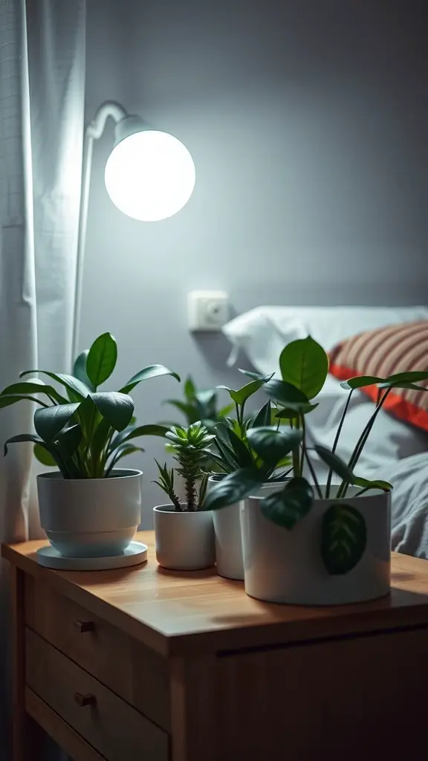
Can u tell how long the potted plant near (232, 461) is
In cm, please. Return JSON. -> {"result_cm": 29}
how long is the wide white pot near (303, 560)
In cm, please. Return JSON. -> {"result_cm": 19}
Could you figure out which of the lamp arm and the nightstand drawer near (101, 651) is farther away? Return JSON. -> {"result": "lamp arm"}
depth from camera for the wide white pot near (303, 560)
In cm, please. Return JSON. -> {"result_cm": 167}
What distance is the potted plant near (232, 461) from the camera at? In cm, please. Return JSON. -> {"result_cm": 186}
What's the 3D distance the potted plant near (232, 461) to the nightstand drawer near (101, 651)? In cm, please. Return JSON. -> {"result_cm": 32}
